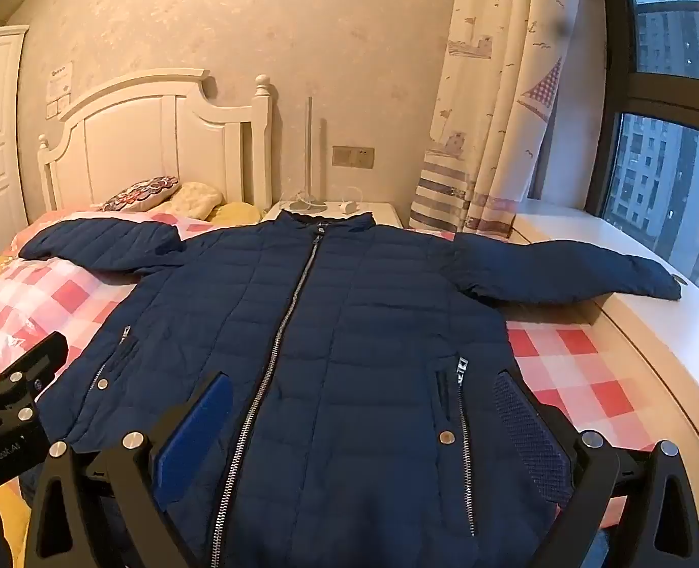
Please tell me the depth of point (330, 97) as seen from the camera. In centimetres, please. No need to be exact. 117 centimetres
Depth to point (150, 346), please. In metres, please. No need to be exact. 0.26 metres
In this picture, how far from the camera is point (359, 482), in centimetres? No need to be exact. 19 centimetres
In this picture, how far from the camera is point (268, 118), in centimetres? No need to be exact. 115 centimetres
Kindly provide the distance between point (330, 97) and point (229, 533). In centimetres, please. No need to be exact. 141 centimetres
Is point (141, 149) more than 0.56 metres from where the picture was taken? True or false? true
